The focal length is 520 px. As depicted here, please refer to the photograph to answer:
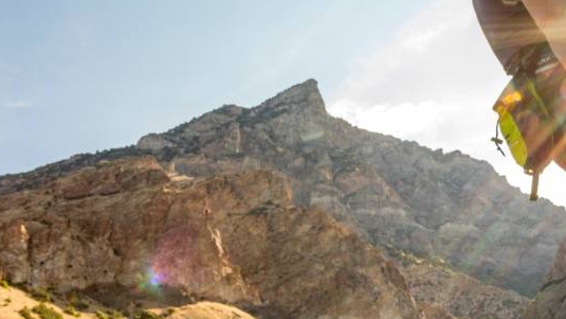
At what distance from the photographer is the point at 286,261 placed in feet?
253

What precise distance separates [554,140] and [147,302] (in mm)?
57019

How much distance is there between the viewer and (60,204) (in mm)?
64903

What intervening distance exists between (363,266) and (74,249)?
39842 mm

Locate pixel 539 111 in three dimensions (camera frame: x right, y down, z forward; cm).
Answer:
(153, -29, 283)

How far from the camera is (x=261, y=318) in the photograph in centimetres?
6725

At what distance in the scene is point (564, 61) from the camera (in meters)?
2.29

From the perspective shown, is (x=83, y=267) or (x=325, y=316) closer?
(x=83, y=267)

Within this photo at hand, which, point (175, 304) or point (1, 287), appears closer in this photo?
point (1, 287)

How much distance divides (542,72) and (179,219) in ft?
207

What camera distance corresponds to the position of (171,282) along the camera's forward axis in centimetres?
6054

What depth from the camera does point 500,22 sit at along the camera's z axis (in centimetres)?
290

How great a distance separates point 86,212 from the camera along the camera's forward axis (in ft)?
203

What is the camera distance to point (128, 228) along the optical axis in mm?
61530

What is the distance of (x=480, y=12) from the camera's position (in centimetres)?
300

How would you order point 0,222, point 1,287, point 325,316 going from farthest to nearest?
1. point 325,316
2. point 0,222
3. point 1,287

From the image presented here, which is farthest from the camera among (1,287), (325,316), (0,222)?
(325,316)

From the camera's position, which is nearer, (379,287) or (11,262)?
(11,262)

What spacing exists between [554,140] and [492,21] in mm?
816

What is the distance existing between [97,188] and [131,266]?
14.7 m

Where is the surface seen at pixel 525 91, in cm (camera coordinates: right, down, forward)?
(147, -41, 289)

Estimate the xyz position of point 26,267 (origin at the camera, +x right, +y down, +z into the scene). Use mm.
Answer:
(-20325, 8963, 50515)

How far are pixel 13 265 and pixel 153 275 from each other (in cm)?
1334
